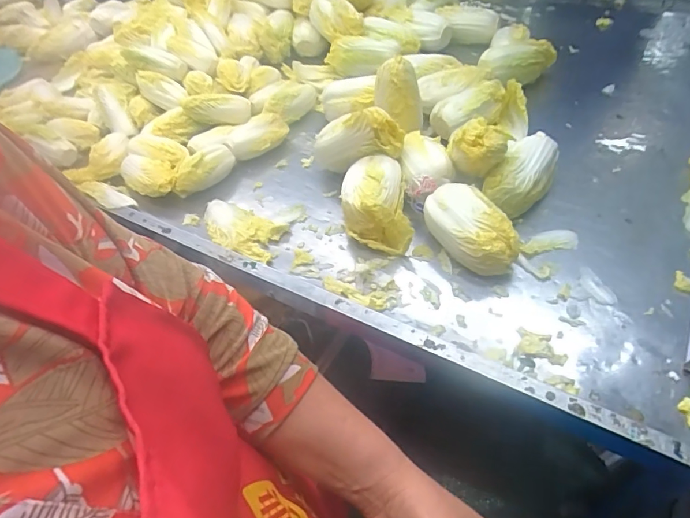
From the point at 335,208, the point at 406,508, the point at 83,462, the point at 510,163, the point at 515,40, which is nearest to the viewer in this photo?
the point at 83,462

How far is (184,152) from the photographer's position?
73.9cm

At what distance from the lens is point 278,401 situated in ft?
1.054

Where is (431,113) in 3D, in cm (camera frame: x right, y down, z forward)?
(14.4, -24.2, 74.8)

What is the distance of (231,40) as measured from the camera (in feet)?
3.070

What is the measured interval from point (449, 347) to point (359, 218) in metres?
0.204

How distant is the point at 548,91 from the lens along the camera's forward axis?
0.811m

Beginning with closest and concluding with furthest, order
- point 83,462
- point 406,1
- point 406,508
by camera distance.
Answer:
1. point 83,462
2. point 406,508
3. point 406,1

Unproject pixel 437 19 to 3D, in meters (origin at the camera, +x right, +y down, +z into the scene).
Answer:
(0.189, -0.485, 0.911)

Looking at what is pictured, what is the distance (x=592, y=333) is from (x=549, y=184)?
0.235 m

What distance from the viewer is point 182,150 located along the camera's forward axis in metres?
0.741

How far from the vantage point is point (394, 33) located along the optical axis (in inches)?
35.62

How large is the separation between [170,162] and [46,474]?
63.3cm

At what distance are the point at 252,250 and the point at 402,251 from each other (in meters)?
0.197

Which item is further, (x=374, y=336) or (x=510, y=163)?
(x=510, y=163)

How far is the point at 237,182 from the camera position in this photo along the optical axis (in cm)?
73.5

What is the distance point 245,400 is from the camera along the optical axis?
31.9 cm

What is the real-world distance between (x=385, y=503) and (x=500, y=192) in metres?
0.411

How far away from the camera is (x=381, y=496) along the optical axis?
0.312 metres

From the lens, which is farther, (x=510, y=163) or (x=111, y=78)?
(x=111, y=78)

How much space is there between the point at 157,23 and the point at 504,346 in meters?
0.905

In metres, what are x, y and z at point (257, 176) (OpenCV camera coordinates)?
(-0.141, -0.133, 0.741)

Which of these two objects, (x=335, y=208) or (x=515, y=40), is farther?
(x=515, y=40)
